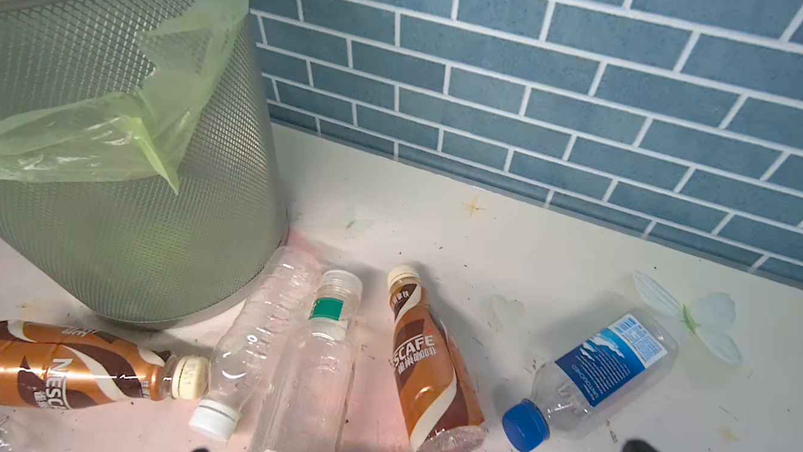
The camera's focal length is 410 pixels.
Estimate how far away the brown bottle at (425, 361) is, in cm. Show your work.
True span ≈ 5.3 cm
Opposite edges: (394, 370), (459, 353)
Apparent span = √((459 − 394)² + (370 − 353)²) = 67 px
Distance = focal length × true span ÷ apparent span = 410 × 5.3 ÷ 67 = 32.4 cm
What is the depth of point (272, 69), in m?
0.564
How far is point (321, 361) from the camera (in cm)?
32.1
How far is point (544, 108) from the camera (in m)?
0.456
